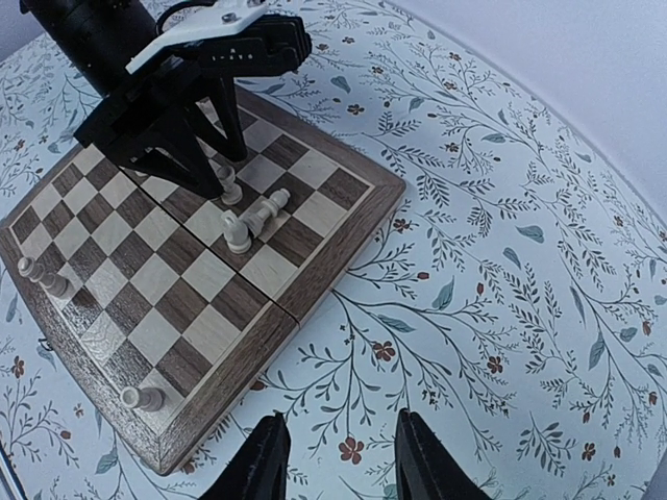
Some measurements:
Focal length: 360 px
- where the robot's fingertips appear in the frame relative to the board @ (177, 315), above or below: below
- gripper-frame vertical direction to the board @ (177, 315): down
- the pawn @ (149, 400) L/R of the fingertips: left
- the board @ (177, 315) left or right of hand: left
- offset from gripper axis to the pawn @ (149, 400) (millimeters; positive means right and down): -116, 78
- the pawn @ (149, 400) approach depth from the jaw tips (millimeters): 66
